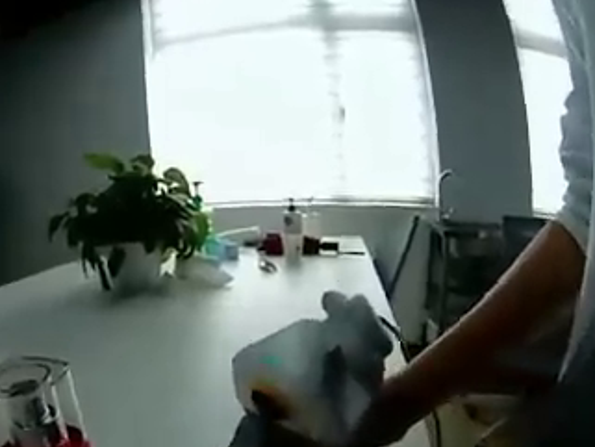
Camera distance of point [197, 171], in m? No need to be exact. 2.46 m
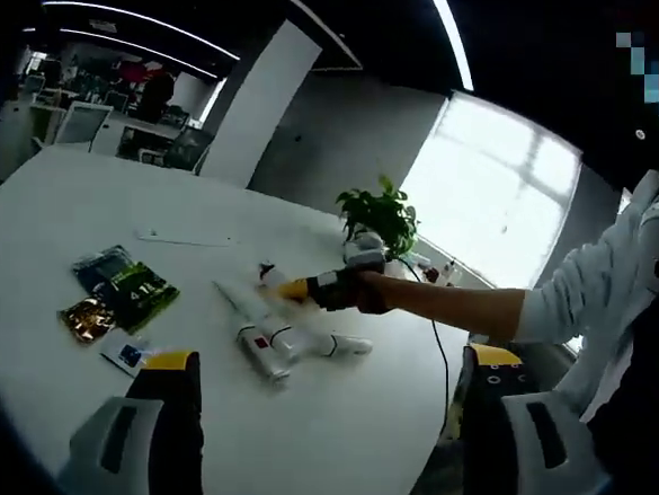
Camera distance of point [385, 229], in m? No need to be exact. 1.00 m
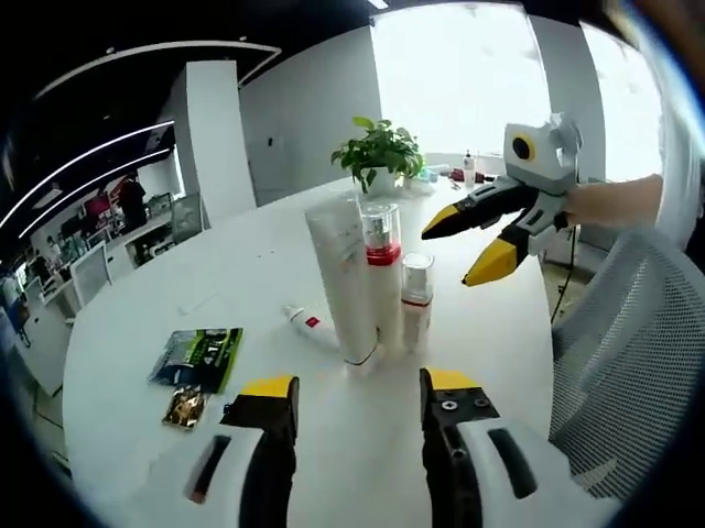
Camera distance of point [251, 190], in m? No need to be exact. 2.77 m
